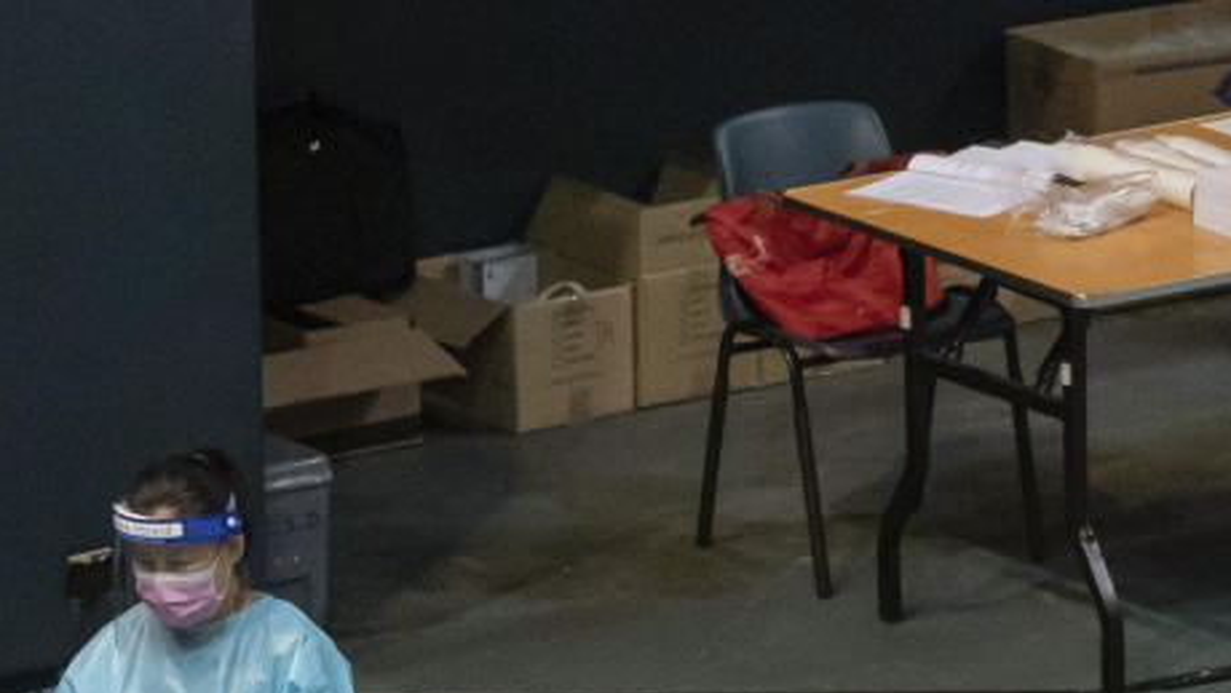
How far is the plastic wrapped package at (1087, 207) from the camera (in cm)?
1884.4
